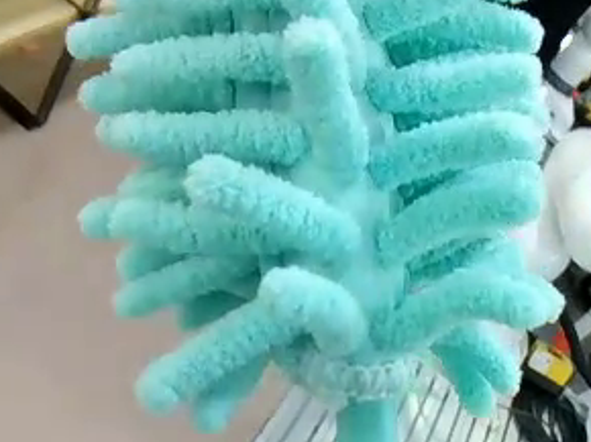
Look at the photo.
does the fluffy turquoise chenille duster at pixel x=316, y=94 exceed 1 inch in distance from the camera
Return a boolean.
True
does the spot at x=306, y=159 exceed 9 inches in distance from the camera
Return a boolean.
False
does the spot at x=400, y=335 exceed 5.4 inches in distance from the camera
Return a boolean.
False
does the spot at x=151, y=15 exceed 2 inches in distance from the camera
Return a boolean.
True
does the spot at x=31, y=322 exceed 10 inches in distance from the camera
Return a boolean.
True
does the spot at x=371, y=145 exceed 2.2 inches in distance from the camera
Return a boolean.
True
